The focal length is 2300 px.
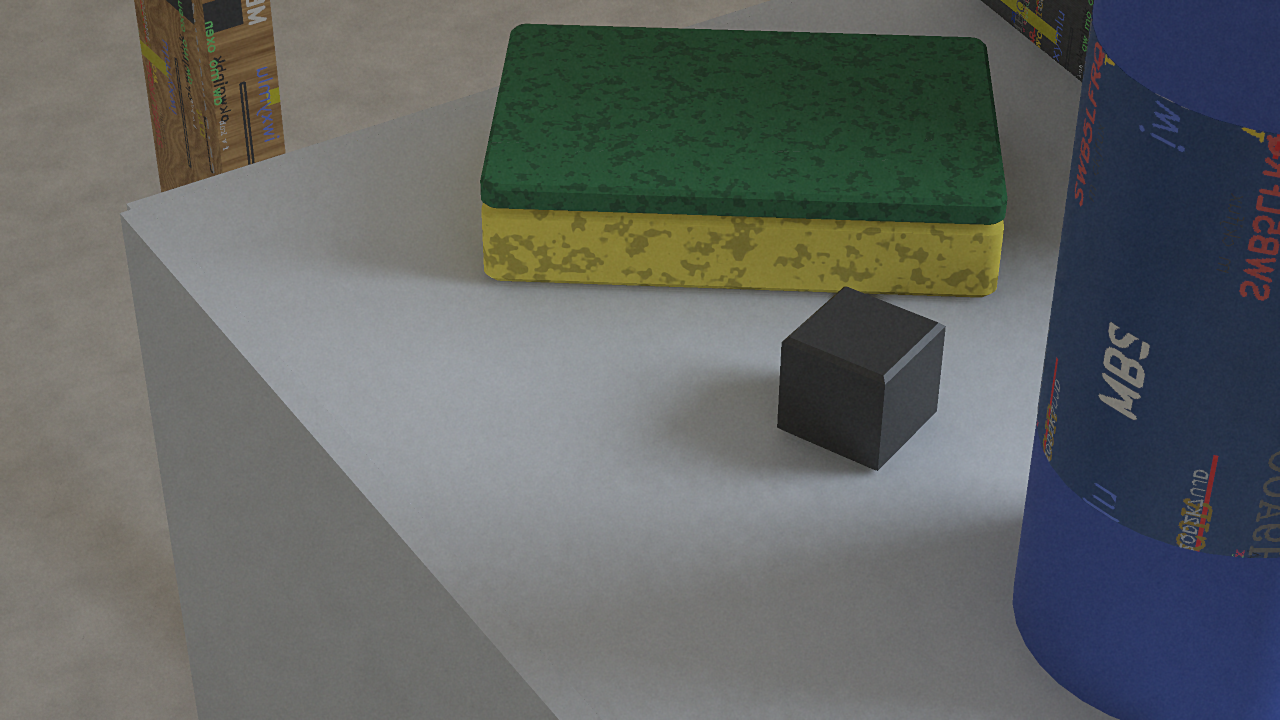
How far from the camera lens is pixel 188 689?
2.113 m

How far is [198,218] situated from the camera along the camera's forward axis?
50.3cm

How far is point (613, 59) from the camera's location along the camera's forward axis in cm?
51.0

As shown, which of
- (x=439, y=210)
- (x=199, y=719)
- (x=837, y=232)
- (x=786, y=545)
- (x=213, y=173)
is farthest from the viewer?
(x=213, y=173)

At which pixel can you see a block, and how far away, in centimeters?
[860,377], 42.3 centimeters

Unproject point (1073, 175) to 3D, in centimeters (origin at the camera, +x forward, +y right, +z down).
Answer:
(35.0, 6.6, -2.8)

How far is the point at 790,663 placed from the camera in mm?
393

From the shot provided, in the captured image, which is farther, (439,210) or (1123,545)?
(439,210)

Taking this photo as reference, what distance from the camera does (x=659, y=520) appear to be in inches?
16.63

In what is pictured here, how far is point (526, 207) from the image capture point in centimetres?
47.0

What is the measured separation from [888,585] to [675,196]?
0.101 metres

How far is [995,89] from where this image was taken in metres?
0.549

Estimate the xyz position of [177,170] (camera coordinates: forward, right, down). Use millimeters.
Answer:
(1790, -360, -148)

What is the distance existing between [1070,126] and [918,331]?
0.124 metres

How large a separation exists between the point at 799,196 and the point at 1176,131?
0.152m

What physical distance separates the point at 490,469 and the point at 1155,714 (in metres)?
0.132

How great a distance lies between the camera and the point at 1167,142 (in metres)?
0.322

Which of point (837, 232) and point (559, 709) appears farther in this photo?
point (837, 232)
